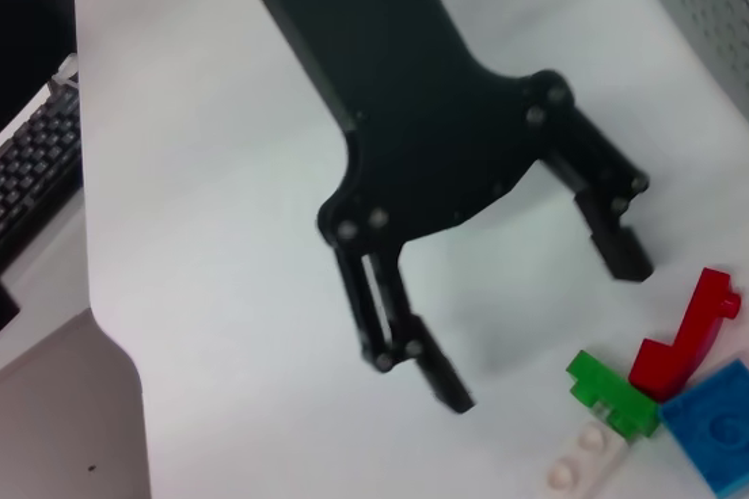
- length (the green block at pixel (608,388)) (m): 0.034
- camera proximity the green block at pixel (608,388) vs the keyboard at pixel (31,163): green block
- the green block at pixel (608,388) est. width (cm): 1.6
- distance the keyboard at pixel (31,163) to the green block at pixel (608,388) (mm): 710
